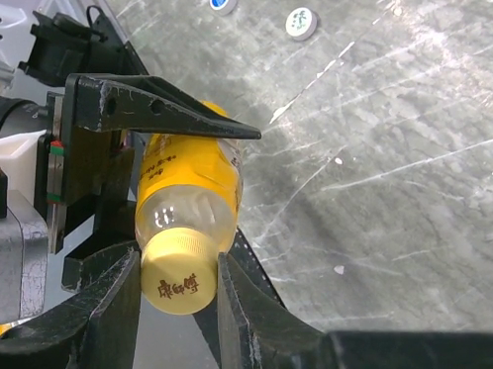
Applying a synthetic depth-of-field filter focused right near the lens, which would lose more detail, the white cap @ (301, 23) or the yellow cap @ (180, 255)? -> the white cap
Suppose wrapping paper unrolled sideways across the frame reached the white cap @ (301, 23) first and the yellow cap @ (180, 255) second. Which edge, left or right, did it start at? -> right
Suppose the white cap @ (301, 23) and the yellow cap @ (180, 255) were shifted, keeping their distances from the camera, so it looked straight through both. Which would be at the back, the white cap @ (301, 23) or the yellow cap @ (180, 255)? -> the white cap
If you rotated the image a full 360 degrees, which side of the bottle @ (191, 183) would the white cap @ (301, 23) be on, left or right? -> right
